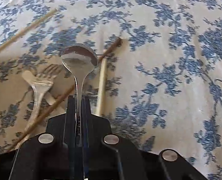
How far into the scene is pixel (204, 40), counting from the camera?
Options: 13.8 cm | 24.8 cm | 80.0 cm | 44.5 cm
24.8 cm

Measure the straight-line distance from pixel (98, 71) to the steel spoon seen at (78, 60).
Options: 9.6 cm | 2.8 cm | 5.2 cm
9.6 cm

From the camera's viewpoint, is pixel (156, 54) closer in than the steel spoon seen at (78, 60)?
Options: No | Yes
No

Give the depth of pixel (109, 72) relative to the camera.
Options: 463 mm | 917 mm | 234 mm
234 mm

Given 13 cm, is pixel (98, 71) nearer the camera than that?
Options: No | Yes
No

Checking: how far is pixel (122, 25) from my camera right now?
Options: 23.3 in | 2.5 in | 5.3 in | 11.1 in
11.1 in

